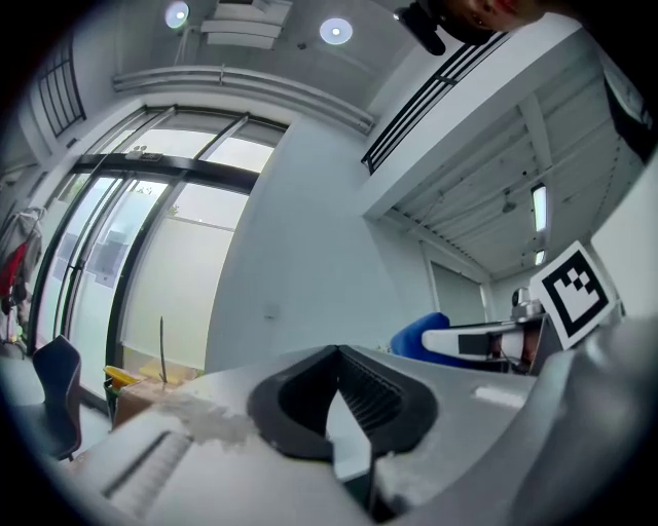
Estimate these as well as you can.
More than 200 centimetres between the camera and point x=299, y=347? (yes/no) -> no
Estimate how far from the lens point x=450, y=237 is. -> 218.6 centimetres
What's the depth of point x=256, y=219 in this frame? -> 110.4 centimetres
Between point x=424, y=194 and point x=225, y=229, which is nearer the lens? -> point x=225, y=229
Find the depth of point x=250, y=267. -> 97.2 centimetres
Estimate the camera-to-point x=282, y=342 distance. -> 90.3 centimetres
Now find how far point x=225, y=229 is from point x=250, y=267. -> 63.0 centimetres
